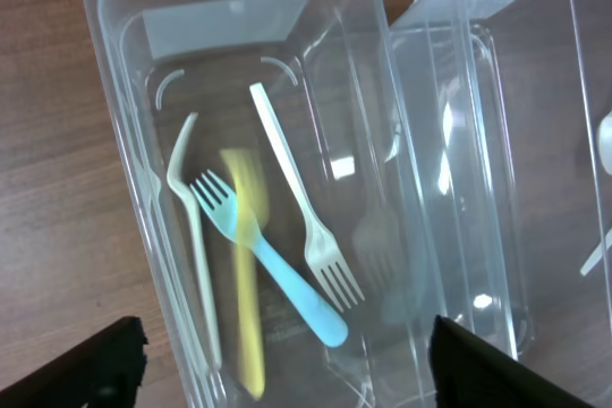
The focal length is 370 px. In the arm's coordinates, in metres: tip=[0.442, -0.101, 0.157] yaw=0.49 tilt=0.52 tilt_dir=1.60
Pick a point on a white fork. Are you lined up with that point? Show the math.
White fork: at (324, 256)
Spot straight below the gripper: (228, 253)
Gap right in the picture ≈ 0.071 m
Gap up in the picture ≈ -0.003 m
Picture right, in the arm's axes = (cos(yaw), sin(yaw)) = (cos(0.49), sin(0.49)) = (0.882, 0.471)
Picture up, in the arm's axes = (-sin(yaw), cos(yaw)) = (-0.471, 0.882)
Move = gap right · picture right + gap up · picture up = 0.071 · (0.882, 0.471) + (-0.003) · (-0.471, 0.882) = (0.064, 0.031) m
New position = tip + move = (0.442, -0.101) + (0.064, 0.031) = (0.506, -0.070) m
Distance to move = √(0.064² + 0.031²) = 0.071 m
Lined up (within 0.02 m)? 0.071 ≥ 0.02, so no
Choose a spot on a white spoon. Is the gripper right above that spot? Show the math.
White spoon: at (611, 132)
Spot straight below the gripper: (228, 253)
Gap right in the picture ≈ 0.351 m
Gap up in the picture ≈ 0.106 m
Picture right, in the arm's axes = (cos(yaw), sin(yaw)) = (cos(0.49), sin(0.49)) = (0.882, 0.471)
Picture up, in the arm's axes = (-sin(yaw), cos(yaw)) = (-0.471, 0.882)
Move = gap right · picture right + gap up · picture up = 0.351 · (0.882, 0.471) + 0.106 · (-0.471, 0.882) = (0.260, 0.259) m
New position = tip + move = (0.442, -0.101) + (0.260, 0.259) = (0.702, 0.158) m
Distance to move = √(0.260² + 0.259²) = 0.367 m
Lined up (within 0.02 m)? 0.367 ≥ 0.02, so no
